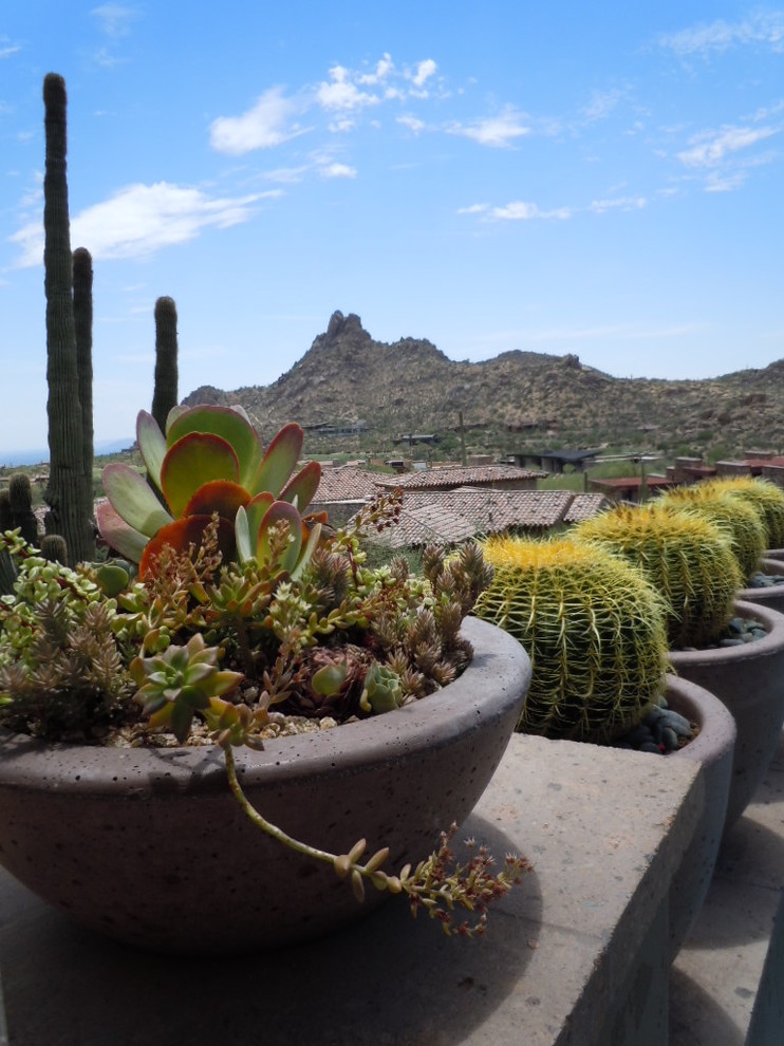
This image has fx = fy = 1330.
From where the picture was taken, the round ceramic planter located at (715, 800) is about 215 cm away.
